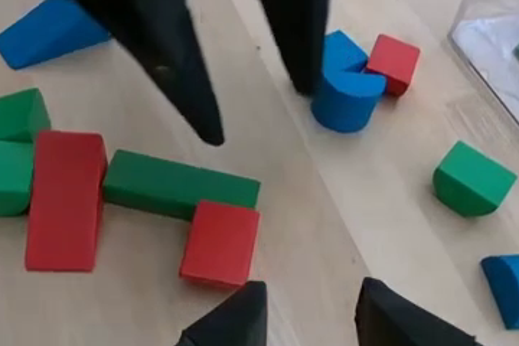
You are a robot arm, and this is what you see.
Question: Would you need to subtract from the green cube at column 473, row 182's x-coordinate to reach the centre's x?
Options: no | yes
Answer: yes

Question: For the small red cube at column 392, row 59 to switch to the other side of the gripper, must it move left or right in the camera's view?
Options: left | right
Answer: left

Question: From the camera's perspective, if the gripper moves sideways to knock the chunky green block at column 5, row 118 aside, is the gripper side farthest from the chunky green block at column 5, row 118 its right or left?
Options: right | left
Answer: right

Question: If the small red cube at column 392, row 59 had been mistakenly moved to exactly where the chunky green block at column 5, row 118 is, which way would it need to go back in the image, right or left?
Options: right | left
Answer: right

